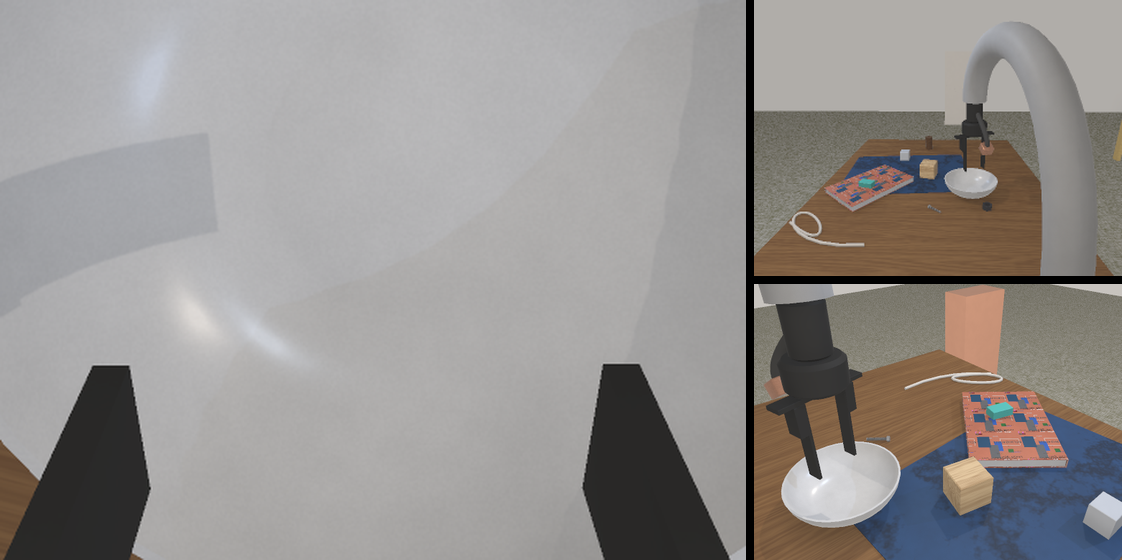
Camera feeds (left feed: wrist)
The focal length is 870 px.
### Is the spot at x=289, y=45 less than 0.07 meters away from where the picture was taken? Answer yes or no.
No

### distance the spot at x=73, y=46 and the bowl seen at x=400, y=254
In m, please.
That's roughly 0.074 meters.

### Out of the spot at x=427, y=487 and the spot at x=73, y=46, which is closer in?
The spot at x=73, y=46 is closest.

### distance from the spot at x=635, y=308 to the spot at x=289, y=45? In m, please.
Somewhere around 0.087 meters.

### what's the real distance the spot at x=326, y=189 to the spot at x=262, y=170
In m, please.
approx 0.013 meters

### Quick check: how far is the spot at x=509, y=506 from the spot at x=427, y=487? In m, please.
approx 0.018 meters

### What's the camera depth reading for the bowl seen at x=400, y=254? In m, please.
0.179 meters.

